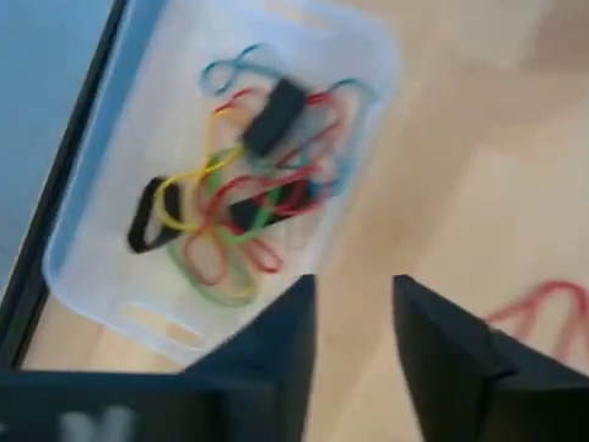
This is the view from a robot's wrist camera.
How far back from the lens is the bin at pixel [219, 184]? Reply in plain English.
It's roughly 275 millimetres from the lens.
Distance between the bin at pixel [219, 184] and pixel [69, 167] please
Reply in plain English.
Roughly 114 millimetres.
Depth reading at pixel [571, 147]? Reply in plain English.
The depth is 241 millimetres.
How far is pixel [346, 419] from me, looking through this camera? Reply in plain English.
It's about 274 millimetres away.
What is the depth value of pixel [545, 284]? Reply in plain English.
The depth is 248 millimetres.
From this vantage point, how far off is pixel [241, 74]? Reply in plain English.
Depth: 270 millimetres.
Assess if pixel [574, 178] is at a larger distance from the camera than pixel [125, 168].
no
